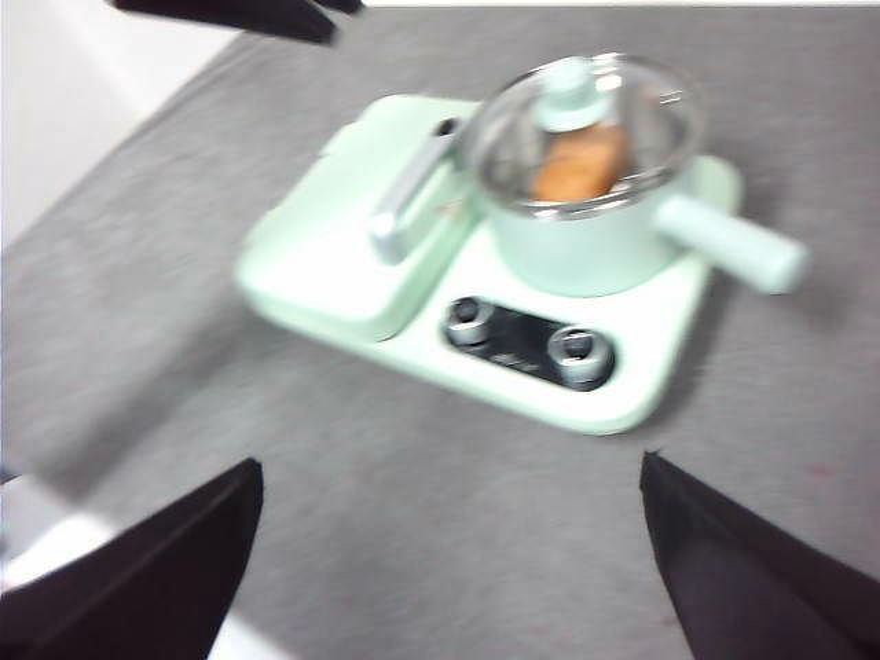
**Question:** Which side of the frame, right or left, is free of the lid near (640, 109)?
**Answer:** Left.

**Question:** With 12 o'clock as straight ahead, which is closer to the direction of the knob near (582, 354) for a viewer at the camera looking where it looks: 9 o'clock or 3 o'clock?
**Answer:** 3 o'clock.

